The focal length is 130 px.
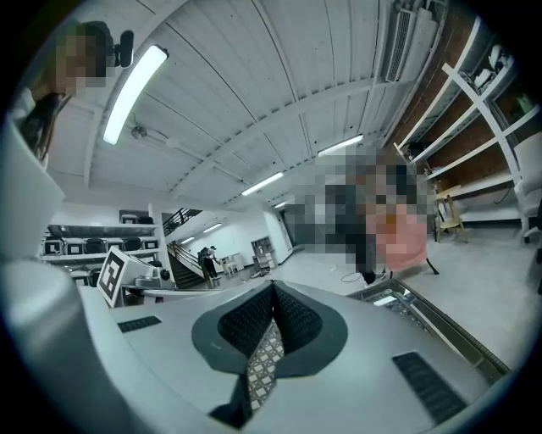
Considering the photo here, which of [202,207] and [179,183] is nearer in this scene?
[179,183]

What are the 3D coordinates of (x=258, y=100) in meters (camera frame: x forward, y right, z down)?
(1.489, -0.208, -1.702)

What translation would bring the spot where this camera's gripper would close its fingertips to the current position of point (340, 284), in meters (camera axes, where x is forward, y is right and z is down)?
(1.705, 1.120, 1.059)

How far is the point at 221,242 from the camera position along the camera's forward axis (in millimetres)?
5095

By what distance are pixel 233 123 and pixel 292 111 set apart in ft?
3.163

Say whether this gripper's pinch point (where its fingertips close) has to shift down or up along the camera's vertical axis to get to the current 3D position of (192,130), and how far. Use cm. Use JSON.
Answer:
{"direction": "up", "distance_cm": 138.9}

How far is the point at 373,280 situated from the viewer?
4.142 feet

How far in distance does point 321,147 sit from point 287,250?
4.156 metres

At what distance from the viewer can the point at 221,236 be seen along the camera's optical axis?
16.785 feet

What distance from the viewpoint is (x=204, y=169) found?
2.254 metres

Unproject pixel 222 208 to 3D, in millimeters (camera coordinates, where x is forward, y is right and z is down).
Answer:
(4360, -1798, -271)

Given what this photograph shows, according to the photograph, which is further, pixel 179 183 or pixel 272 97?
pixel 179 183

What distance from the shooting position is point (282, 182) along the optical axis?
14.394 feet

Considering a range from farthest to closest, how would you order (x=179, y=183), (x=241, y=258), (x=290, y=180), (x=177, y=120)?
(x=241, y=258) > (x=290, y=180) > (x=179, y=183) > (x=177, y=120)

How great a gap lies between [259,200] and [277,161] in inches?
81.62

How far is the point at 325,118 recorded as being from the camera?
2132 mm

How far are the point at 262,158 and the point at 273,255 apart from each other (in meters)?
3.466

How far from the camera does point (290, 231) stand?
5.523 meters

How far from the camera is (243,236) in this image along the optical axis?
16.366 ft

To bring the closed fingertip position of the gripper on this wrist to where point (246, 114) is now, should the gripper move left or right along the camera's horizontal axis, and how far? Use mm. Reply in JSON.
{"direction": "left", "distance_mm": 401}

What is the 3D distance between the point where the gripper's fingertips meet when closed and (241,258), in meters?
5.241

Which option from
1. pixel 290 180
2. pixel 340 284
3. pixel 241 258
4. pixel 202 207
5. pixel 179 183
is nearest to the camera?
pixel 340 284

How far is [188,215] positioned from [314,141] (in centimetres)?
603.5

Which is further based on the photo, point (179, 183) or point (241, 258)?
point (241, 258)

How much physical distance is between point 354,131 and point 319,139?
109.0cm

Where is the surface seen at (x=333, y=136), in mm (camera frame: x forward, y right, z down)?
(2741, 1520, -2031)

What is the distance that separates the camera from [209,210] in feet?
12.923
